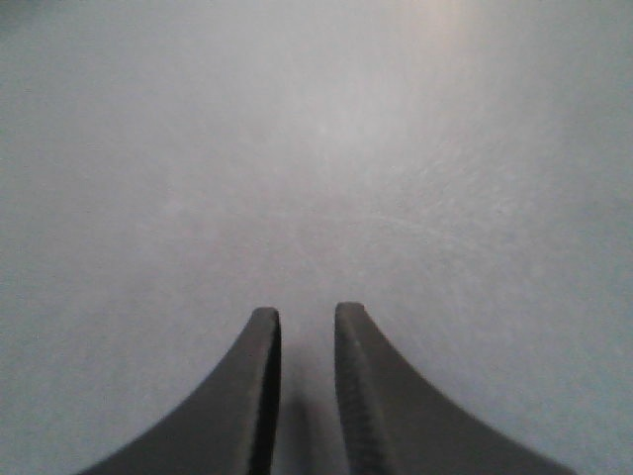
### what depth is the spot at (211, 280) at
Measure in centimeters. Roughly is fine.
17 cm.

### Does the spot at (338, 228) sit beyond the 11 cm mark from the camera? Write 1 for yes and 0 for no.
1

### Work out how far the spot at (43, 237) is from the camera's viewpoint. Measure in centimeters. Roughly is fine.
20 cm.

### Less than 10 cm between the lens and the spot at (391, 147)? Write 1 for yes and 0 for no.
0

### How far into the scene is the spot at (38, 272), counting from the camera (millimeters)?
187 mm.

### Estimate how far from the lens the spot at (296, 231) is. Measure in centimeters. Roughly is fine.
17 cm.

